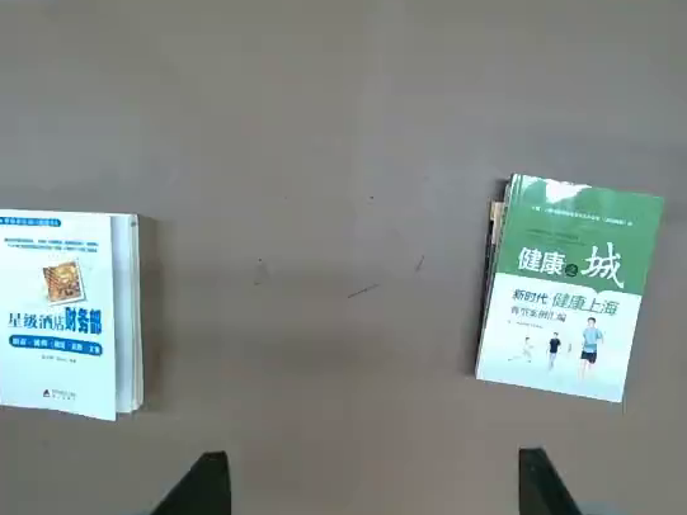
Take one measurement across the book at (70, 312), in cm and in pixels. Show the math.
Real span ~ 23.4 cm
Endpoints: (70, 213), (70, 412)
Span in the image = 412 - 213 = 199 px
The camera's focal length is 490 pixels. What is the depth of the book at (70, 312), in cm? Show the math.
Depth = focal length * real span / span in the image = 490 * 23.4 / 199 = 57.6 cm
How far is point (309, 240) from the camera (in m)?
0.59
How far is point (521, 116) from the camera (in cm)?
57.8
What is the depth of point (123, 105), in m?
0.57
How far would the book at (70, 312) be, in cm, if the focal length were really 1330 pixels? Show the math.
Depth = focal length * real span / span in the image = 1330 * 23.4 / 199 = 156.4 cm
